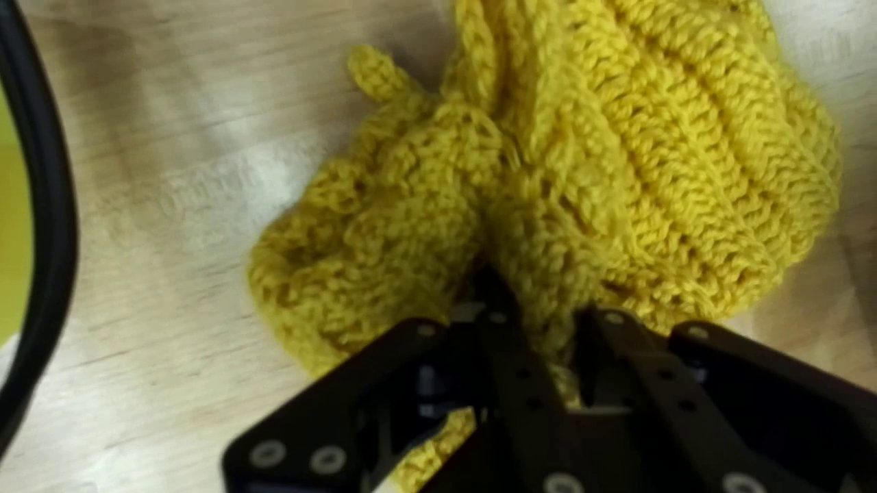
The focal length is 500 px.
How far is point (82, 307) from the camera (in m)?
0.16
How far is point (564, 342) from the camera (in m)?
0.14
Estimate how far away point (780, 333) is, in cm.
20.1
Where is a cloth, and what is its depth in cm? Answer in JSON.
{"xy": [691, 163], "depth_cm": 15.7}
